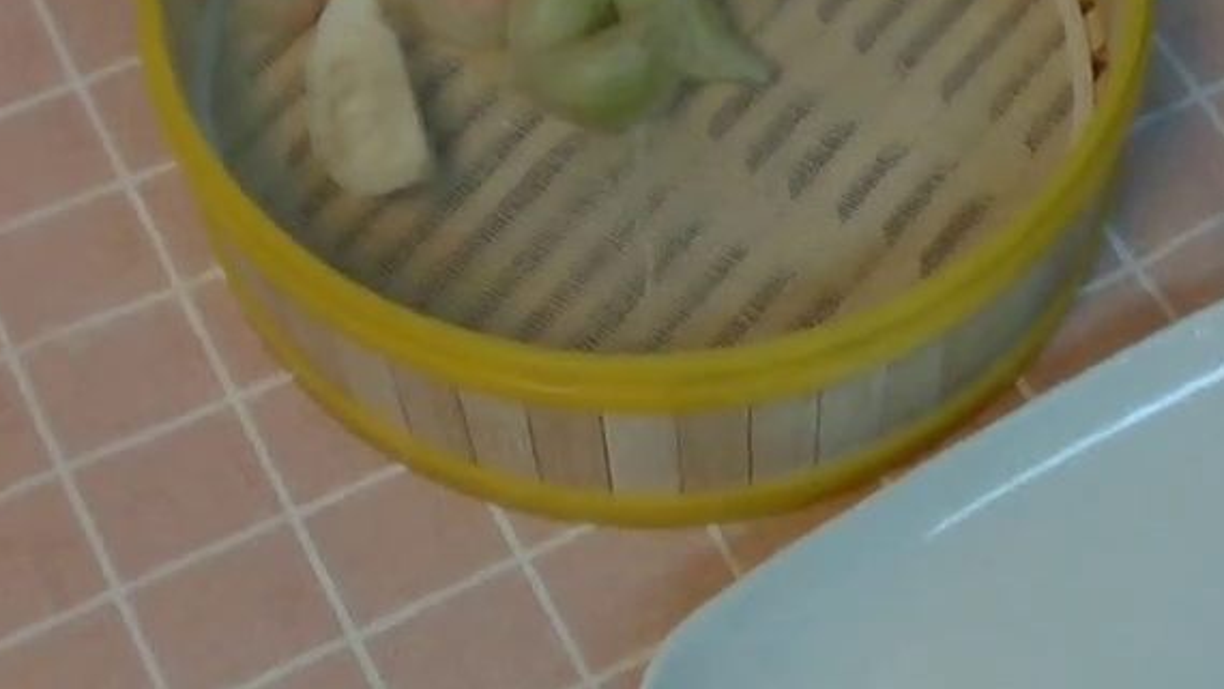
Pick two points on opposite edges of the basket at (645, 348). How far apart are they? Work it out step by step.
Physical size ≈ 22.5 cm
Edge pixels: (181, 162), (1117, 162)
Size in pixels = 1117 − 181 = 936 px
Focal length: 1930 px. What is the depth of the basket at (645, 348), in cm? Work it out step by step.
Depth = focal length × physical size / size in pixels = 1930 × 22.5 / 936 = 46.4 cm
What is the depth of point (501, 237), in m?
0.498
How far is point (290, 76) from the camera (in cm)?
50.3
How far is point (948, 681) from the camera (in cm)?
47.7
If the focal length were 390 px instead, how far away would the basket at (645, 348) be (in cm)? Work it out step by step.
Depth = focal length × physical size / size in pixels = 390 × 22.5 / 936 = 9.4 cm
